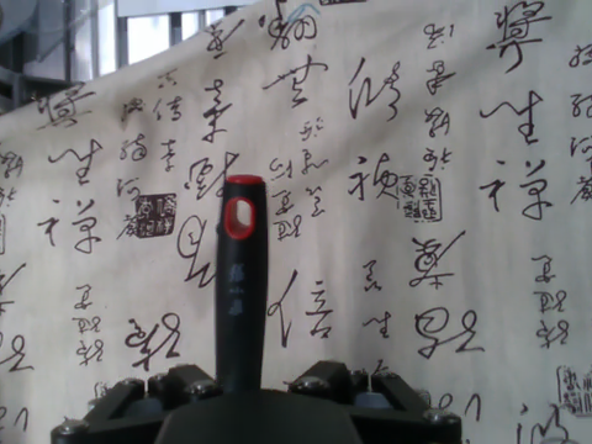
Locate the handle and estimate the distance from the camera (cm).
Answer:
(237, 296), 26.0 cm

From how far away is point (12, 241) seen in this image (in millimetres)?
391

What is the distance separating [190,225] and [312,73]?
133 millimetres

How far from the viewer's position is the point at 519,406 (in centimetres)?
36.6

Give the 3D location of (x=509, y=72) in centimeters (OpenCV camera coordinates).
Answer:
(14.1, -9.9, 37.6)

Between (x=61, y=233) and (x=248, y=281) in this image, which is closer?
(x=248, y=281)

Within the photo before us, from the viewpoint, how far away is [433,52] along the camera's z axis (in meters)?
0.376

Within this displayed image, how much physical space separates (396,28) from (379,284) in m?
0.171

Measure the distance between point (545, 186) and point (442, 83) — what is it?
0.312 feet

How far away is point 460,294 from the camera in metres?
0.372

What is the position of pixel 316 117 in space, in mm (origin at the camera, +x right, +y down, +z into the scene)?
(14, -71, 379)

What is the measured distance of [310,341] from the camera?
0.376 m

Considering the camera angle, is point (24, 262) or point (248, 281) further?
point (24, 262)

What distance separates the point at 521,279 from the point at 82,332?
298 mm

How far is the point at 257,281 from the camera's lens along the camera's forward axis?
0.262 metres

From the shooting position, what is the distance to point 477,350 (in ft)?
1.213

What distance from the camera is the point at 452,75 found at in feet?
1.232
